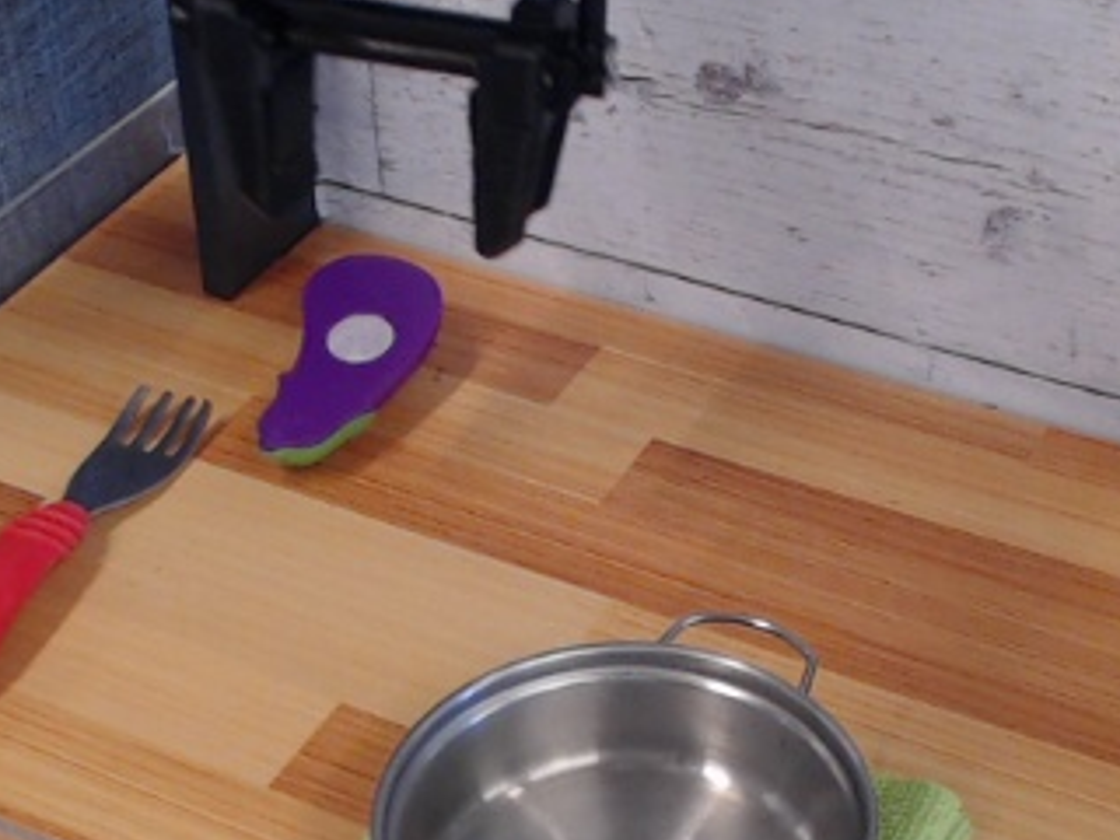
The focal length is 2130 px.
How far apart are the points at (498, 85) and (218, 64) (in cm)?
6.5
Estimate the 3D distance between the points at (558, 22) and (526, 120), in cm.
2.1
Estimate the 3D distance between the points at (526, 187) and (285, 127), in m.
0.063
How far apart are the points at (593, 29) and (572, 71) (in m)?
0.010
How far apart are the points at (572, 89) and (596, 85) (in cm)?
0.6
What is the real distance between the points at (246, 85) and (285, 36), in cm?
1.4
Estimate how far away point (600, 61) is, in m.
0.444
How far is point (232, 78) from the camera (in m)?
0.464
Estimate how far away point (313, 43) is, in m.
0.463
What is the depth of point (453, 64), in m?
0.455
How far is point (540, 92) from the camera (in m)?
0.444
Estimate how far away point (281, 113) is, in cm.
48.0
